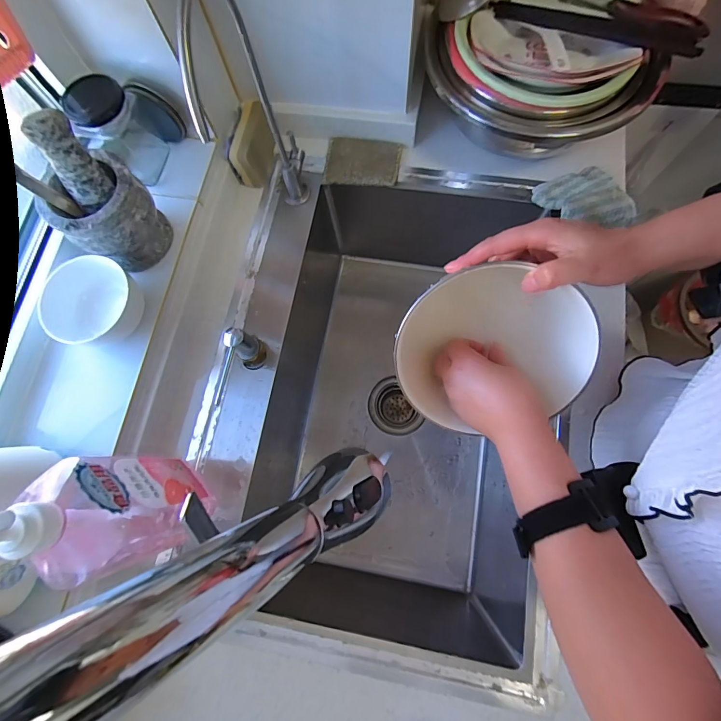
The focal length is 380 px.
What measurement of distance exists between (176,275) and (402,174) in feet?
1.20

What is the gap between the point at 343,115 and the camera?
0.57 m

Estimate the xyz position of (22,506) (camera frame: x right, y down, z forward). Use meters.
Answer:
(-0.234, 0.101, 0.263)

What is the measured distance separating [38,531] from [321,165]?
0.57 m

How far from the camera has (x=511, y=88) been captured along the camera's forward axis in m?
0.47

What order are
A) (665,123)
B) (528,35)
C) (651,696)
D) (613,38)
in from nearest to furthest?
(651,696) → (613,38) → (528,35) → (665,123)

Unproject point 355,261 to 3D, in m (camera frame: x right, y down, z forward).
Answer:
(-0.009, -0.201, 0.769)

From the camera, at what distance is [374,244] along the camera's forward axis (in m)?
0.75

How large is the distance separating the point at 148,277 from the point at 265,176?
0.801ft

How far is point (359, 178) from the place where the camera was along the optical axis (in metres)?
0.58

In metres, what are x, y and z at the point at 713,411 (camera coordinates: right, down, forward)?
(0.217, 0.032, 0.233)

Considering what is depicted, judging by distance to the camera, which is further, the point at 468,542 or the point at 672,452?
the point at 468,542

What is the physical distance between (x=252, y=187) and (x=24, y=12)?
0.29m

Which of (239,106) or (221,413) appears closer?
(221,413)

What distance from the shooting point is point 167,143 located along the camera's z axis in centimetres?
54.6

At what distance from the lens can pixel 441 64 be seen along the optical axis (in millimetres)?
501

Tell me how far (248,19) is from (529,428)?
1.868 ft

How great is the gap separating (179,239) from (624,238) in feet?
1.66

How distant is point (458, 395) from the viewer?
372 mm

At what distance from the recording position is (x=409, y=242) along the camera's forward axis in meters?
0.72

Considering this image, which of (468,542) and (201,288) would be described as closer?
(201,288)

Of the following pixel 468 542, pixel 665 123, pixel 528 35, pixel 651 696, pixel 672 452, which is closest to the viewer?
pixel 651 696

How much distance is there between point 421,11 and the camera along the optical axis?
24.47 inches
